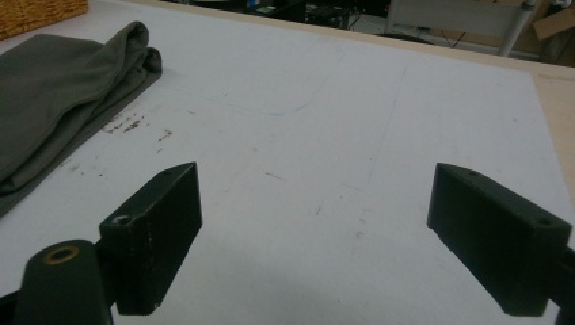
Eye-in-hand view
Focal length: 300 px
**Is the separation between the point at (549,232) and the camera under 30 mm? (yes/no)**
No

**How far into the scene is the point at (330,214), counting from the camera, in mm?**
~178 mm

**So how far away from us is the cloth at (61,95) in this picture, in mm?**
~260 mm

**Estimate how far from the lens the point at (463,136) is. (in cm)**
~23.4 cm

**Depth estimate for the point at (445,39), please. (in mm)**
~1797 mm

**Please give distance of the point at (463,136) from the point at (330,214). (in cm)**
~13.8 cm

